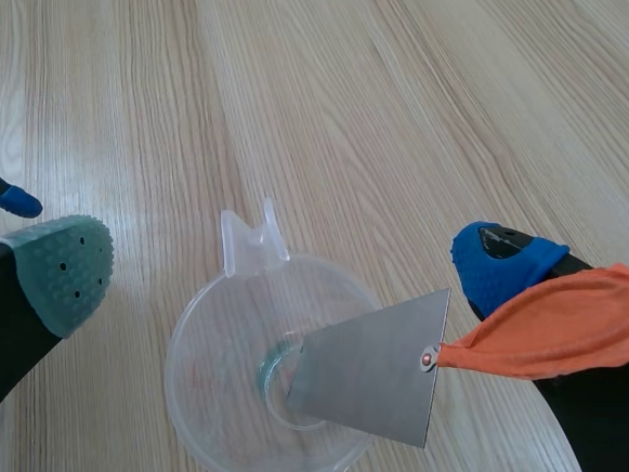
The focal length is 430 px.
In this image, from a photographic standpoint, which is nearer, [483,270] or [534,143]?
[483,270]

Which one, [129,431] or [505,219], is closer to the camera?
[129,431]

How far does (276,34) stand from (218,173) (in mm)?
160

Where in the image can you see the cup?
(220, 401)

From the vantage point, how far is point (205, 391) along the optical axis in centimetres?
19.5

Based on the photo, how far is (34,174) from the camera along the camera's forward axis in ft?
1.12

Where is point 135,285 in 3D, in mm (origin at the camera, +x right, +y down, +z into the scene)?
(-122, 34, 292)

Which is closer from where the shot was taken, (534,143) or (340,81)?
(534,143)

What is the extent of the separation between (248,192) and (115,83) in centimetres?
18.1

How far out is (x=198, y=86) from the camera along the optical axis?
1.217 ft

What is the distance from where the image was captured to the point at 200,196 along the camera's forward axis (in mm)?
319

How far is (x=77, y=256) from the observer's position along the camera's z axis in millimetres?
97

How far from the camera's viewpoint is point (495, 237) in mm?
99

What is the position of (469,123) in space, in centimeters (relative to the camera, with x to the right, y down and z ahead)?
(12.1, -8.7, 32.4)

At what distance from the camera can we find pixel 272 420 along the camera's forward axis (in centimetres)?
24.6

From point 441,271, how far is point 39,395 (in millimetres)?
264

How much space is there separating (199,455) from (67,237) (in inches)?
4.20

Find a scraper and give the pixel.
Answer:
(370, 374)

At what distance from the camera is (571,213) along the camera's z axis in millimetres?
282
